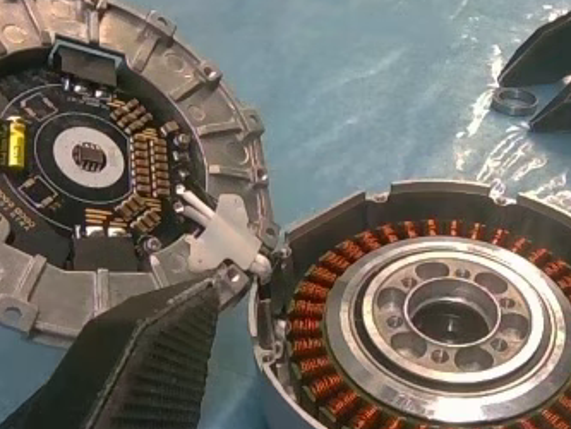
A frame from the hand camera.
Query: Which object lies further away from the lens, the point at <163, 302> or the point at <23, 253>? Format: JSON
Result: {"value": "point at <23, 253>"}
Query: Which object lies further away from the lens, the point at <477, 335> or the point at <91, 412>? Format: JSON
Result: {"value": "point at <477, 335>"}
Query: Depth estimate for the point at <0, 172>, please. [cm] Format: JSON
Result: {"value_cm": 14.6}
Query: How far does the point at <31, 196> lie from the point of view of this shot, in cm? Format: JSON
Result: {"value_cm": 14.7}
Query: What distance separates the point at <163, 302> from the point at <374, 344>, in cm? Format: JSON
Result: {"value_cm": 7.1}
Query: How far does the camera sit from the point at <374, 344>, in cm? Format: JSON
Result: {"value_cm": 14.9}
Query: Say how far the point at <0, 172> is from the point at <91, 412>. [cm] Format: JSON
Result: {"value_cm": 9.2}
